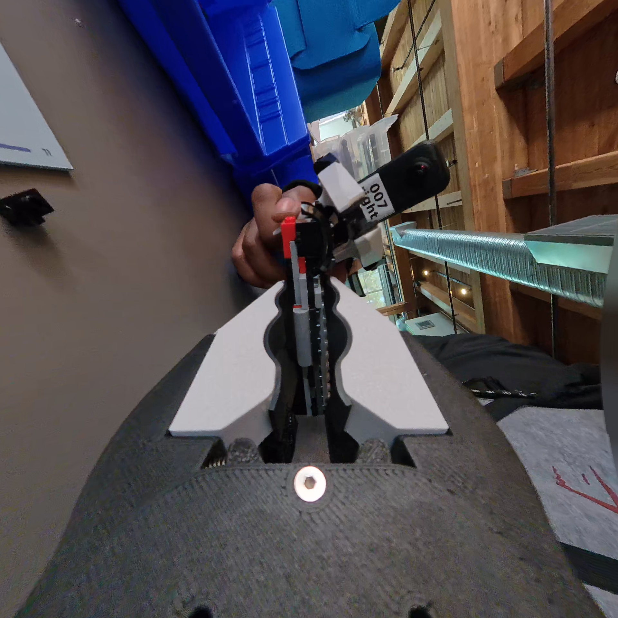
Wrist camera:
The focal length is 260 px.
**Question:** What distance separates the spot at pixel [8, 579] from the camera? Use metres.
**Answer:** Roughly 0.066 m.

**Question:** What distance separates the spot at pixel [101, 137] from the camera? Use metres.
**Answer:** Roughly 0.132 m.

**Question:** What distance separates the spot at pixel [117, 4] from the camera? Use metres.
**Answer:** Roughly 0.176 m.

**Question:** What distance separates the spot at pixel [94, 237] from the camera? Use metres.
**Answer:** Roughly 0.114 m.

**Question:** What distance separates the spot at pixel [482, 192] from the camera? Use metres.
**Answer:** Roughly 3.346 m.

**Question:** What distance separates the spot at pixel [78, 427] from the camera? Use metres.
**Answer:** Roughly 0.089 m.

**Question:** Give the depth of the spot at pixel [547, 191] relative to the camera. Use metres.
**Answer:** Looks like 2.672 m.

